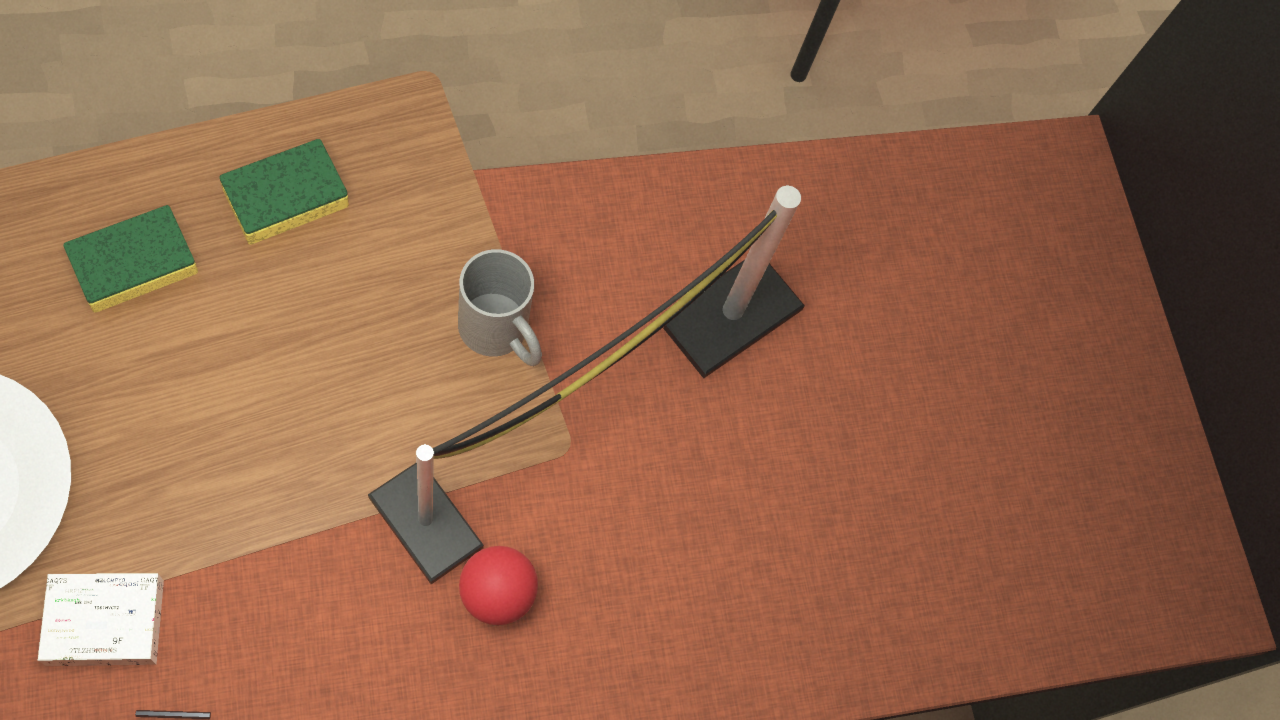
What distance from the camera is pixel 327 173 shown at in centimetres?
132.1

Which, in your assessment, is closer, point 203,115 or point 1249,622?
point 1249,622

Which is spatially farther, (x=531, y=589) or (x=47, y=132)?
(x=47, y=132)

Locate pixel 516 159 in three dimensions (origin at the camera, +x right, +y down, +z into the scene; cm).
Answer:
(-19.8, -32.1, 225.6)

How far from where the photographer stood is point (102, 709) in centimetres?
114.7

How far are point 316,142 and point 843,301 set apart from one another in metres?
0.528

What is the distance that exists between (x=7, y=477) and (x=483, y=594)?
0.422m

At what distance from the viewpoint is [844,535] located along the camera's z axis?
129.0 cm

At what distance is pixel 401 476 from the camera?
48.68 inches

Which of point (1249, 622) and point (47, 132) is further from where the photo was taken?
point (47, 132)

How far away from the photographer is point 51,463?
3.931 ft

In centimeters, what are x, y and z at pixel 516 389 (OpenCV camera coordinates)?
(-11.4, 2.7, 129.7)

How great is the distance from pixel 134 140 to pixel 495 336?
40.4 cm

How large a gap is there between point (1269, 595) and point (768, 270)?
554 millimetres

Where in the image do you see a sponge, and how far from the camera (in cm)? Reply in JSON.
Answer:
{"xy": [130, 258], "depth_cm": 126.4}

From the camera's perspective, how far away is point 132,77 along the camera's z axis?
7.274 ft

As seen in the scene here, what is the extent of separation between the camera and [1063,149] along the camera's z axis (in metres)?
1.481

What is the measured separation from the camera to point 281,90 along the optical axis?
88.37 inches

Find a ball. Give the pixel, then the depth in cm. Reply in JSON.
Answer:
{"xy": [498, 585], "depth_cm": 116.3}
